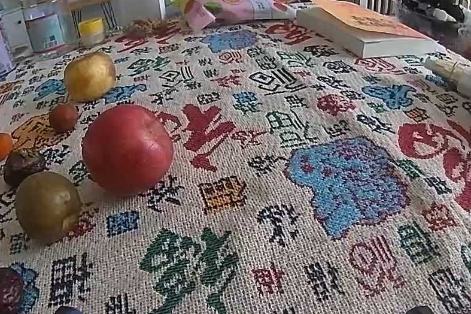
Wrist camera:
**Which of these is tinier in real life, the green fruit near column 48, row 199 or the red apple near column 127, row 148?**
The green fruit

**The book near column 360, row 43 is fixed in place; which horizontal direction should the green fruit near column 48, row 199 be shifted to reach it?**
Right

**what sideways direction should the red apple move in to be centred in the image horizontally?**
Right

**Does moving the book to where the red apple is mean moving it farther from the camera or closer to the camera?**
Closer

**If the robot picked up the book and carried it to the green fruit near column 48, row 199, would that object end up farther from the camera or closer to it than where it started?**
Closer

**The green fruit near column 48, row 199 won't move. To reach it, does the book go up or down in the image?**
Down

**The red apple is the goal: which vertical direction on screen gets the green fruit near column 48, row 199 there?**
Up

